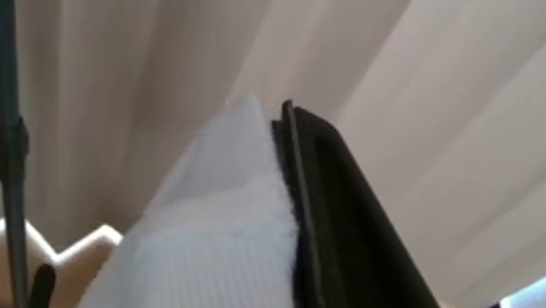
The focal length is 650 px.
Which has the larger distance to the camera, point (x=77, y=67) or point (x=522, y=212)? point (x=522, y=212)
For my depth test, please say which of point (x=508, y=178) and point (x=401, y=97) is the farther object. point (x=508, y=178)
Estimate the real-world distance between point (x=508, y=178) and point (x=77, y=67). about 27.3 in
